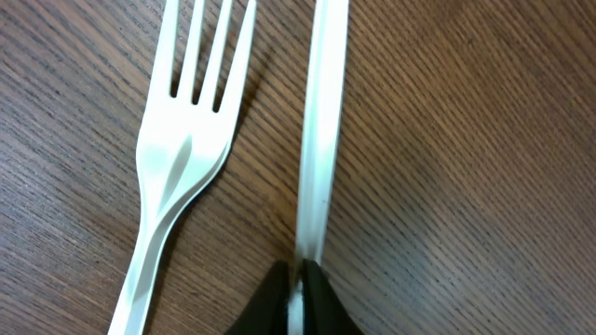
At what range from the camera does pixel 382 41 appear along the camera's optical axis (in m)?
0.097

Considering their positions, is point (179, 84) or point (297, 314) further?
point (297, 314)

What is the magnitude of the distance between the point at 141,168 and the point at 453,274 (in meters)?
0.119

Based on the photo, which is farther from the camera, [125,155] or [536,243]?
[536,243]

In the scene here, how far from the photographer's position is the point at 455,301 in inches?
4.72

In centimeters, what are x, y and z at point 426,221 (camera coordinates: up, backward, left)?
(-1.9, -11.1, -4.7)

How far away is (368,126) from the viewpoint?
0.335 feet

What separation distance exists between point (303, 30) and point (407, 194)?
66mm

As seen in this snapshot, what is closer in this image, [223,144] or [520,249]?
[223,144]

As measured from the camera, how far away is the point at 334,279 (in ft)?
0.364

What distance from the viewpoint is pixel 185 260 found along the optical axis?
0.336 ft

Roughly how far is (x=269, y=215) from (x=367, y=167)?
0.037 metres

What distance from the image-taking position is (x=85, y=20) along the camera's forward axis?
8.6 cm

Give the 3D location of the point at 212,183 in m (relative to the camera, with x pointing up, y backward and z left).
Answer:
(-0.005, -0.099, 0.028)

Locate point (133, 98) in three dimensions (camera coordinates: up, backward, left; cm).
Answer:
(2.1, -9.1, 5.0)

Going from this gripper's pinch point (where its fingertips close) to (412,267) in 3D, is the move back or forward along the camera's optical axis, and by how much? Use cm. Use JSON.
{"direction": "forward", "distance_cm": 1.9}

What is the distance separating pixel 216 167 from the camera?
0.313ft

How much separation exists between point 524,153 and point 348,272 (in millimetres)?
79

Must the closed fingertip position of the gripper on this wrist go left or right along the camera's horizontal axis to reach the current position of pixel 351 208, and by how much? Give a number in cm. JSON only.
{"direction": "right", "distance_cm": 2.0}

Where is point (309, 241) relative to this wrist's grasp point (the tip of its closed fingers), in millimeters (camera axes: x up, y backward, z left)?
(8, -11, -5)

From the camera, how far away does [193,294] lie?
0.105 metres

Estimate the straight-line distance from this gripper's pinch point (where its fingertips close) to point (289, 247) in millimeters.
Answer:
13

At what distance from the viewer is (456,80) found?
103 mm

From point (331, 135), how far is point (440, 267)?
68mm

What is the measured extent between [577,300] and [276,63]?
0.158m
